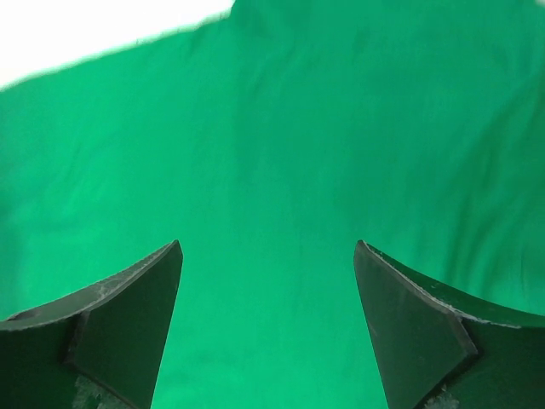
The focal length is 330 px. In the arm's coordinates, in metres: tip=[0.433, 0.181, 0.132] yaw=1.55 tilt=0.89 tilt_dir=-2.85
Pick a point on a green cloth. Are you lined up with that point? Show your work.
Green cloth: at (275, 135)
Spot straight below the gripper: (320, 228)
Offset right in the picture ≈ -0.036 m
Offset up in the picture ≈ 0.072 m
Picture right, in the arm's axes = (cos(yaw), sin(yaw)) = (cos(1.55), sin(1.55)) = (0.021, 1.000)
Picture up, in the arm's axes = (-sin(yaw), cos(yaw)) = (-1.000, 0.021)
Move = offset right × picture right + offset up × picture up = -0.036 × (0.021, 1.000) + 0.072 × (-1.000, 0.021) = (-0.073, -0.034) m
New position = tip + move = (0.433, 0.181) + (-0.073, -0.034) = (0.360, 0.147) m
Distance to move = √((-0.073)² + (-0.034)²) = 0.081 m
Lined up (within 0.02 m)? 0.081 ≥ 0.02, so no
